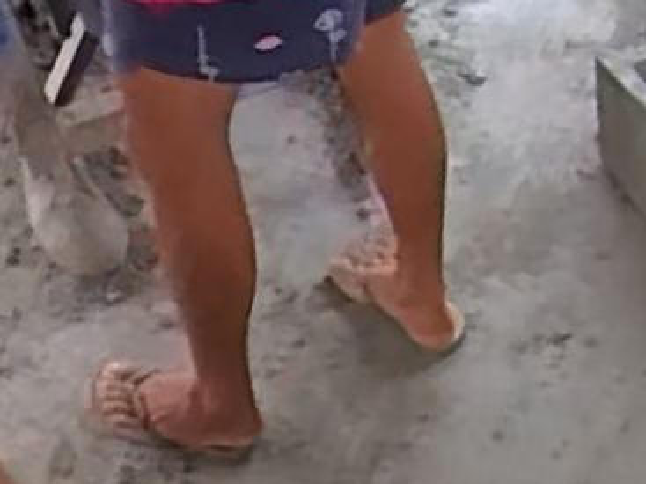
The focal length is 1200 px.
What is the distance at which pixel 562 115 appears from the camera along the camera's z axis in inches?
77.87

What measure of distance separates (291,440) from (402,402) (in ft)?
0.494

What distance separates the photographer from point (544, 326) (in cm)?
163.5

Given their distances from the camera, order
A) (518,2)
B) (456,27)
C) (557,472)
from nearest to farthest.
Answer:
(557,472) → (456,27) → (518,2)

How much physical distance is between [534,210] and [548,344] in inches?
10.73

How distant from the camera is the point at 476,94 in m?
2.037

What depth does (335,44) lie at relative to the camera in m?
1.175

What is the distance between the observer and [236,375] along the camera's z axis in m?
1.461

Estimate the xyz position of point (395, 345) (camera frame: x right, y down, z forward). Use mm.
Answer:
(96, 139, 1597)

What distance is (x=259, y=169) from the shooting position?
75.82 inches

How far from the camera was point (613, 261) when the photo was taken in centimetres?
168.3

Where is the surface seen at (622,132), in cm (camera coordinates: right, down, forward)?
(43.0, -15.7, 170.2)

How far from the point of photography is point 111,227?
1.776 metres

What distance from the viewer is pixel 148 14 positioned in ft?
3.640

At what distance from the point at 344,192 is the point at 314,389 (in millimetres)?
370

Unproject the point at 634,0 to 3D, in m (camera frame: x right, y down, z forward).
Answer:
(0.566, -0.439, 2.149)

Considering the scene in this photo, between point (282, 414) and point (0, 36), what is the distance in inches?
24.17

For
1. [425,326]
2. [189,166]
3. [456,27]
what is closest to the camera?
[189,166]

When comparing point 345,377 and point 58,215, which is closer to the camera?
point 345,377

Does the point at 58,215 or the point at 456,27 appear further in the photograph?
the point at 456,27

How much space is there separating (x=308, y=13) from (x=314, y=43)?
0.130 ft

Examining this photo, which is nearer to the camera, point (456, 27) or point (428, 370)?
point (428, 370)

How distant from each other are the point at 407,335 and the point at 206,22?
0.625 metres
